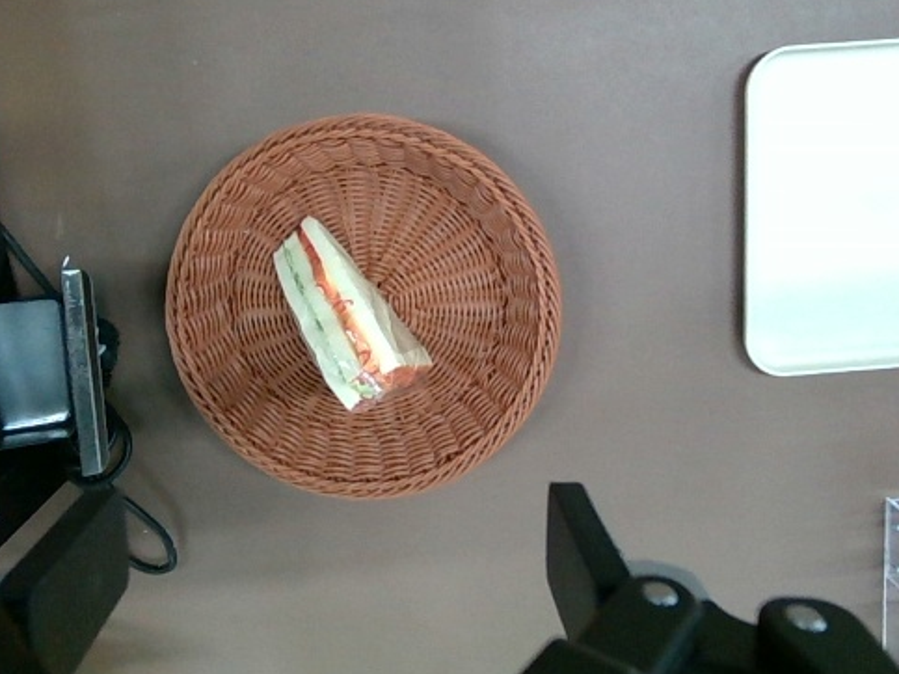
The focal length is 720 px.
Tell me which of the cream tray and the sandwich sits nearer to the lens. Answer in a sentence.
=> In the comparison between the cream tray and the sandwich, the closer to the camera is the sandwich.
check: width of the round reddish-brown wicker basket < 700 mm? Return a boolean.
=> True
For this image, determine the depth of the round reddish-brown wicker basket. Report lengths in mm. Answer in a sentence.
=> The camera is separated from the round reddish-brown wicker basket by 556 mm.
